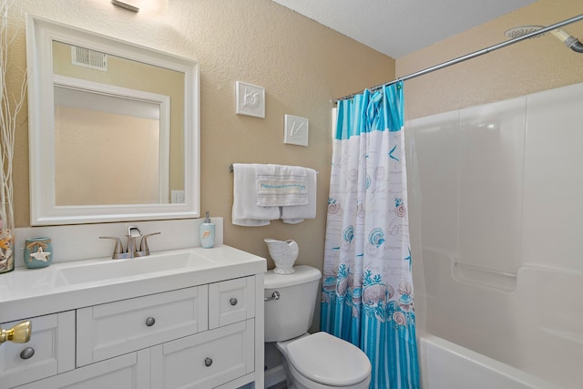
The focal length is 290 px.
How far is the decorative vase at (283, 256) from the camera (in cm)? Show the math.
Edge pixels: (281, 240), (281, 274)
True span ~ 19.3 cm
Span in the image = 274 - 240 = 34 px
Distance = focal length * true span / span in the image = 290 * 19.3 / 34 = 164.6 cm
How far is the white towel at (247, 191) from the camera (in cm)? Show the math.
Edge pixels: (255, 164), (255, 226)
True span ~ 34.9 cm
Span in the image = 226 - 164 = 62 px
Distance = focal length * true span / span in the image = 290 * 34.9 / 62 = 163.2 cm
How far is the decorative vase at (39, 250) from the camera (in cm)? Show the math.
Edge pixels: (37, 237), (37, 268)
True span ~ 11.9 cm
Span in the image = 268 - 237 = 31 px
Distance = focal length * true span / span in the image = 290 * 11.9 / 31 = 111.3 cm
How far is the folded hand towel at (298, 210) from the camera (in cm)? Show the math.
Edge pixels: (304, 167), (302, 221)
True span ~ 34.5 cm
Span in the image = sqrt((304 - 302)**2 + (221 - 167)**2) = 54 px
Distance = focal length * true span / span in the image = 290 * 34.5 / 54 = 185.3 cm
